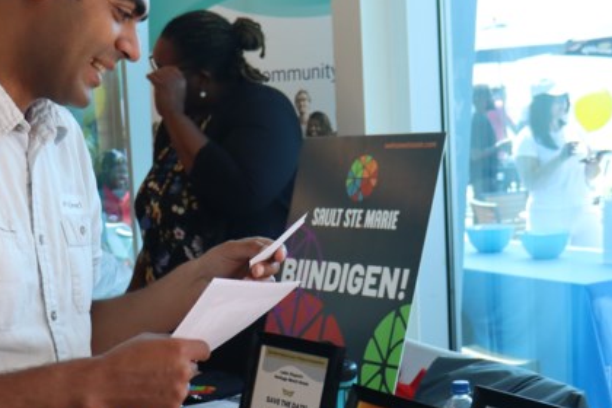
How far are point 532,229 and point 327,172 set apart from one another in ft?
2.48

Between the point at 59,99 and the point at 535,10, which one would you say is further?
the point at 535,10

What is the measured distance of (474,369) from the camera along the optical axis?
250 centimetres

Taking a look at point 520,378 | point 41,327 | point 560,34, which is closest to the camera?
point 41,327

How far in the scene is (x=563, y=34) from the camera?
2824 mm

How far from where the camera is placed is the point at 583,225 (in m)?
2.78

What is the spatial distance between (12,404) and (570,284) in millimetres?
2064

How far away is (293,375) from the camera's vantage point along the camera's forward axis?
1786 mm

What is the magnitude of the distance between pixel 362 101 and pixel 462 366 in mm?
919

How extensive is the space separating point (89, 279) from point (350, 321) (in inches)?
39.0

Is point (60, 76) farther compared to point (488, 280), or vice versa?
point (488, 280)

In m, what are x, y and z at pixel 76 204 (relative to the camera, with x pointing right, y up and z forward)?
(-0.30, 0.00, 1.37)

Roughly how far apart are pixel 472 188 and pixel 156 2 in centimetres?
164

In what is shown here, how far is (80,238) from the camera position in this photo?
1.36 meters

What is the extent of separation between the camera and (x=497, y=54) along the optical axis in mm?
3065

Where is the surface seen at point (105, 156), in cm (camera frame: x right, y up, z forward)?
(-100, 23, 521)

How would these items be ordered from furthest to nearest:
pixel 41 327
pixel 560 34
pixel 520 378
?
1. pixel 560 34
2. pixel 520 378
3. pixel 41 327

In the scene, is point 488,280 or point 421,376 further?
point 488,280

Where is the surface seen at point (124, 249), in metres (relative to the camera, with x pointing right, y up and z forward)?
(-0.93, -0.24, 5.32)

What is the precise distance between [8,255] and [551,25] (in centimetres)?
205

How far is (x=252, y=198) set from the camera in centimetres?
285

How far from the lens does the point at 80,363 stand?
1112 millimetres

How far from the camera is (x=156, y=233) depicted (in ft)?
10.0
